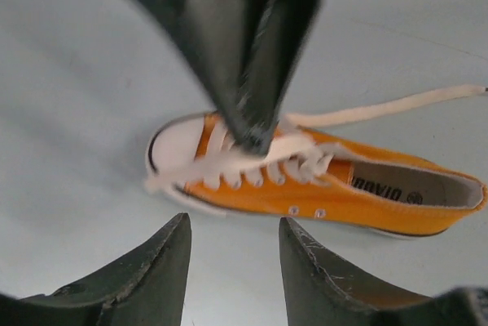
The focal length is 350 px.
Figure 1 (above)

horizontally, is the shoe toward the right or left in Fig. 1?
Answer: Right
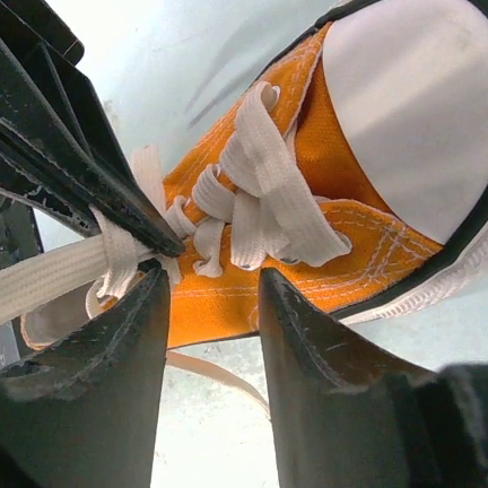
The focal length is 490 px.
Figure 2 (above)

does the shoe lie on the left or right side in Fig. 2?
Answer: Right
